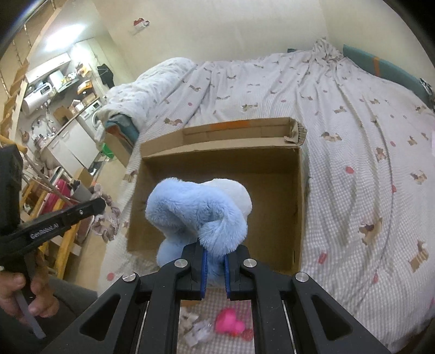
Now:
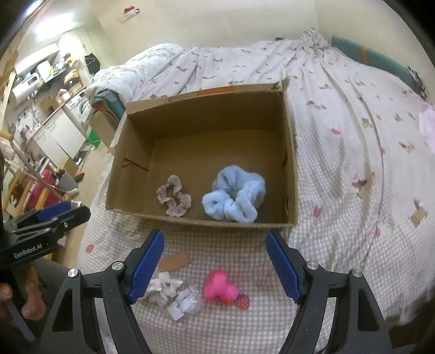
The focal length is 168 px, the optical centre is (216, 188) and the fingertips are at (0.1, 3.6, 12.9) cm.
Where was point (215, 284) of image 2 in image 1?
[225, 320]
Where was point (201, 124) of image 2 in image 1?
[216, 169]
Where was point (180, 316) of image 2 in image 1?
[194, 343]
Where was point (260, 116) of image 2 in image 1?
[275, 165]
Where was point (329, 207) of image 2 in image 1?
[333, 254]
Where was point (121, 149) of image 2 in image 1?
[138, 192]
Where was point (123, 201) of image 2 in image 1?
[141, 244]
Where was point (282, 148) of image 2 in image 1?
[293, 203]
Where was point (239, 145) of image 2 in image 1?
[252, 191]
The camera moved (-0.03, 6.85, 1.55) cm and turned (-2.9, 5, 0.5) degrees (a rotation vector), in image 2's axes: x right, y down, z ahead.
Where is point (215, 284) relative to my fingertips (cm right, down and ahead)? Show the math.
Match in image 1: (225, 320)
Lens distortion: too large to triangulate
Depth ≈ 18.1 cm
Right of the camera ≈ -0.1 cm
Down from the camera ≈ 11.7 cm
From the fingertips = (right, down, depth) − fingertips = (-0.1, 11.7, 18.1) − (0.1, 3.6, 12.9) = (-0.2, 8.1, 5.2) cm
Would the fingertips close on that exact spot? no
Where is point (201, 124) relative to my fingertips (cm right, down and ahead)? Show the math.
Match in image 1: (216, 169)
Lens distortion: too large to triangulate
Depth ≈ 30.2 cm
Right of the camera ≈ -2.9 cm
Down from the camera ≈ -12.3 cm
From the fingertips = (right, down, depth) − fingertips = (-2.9, -12.3, 30.2) − (0.1, 3.6, 12.9) = (-3.0, -15.9, 17.3) cm
Would the fingertips close on that exact spot? no
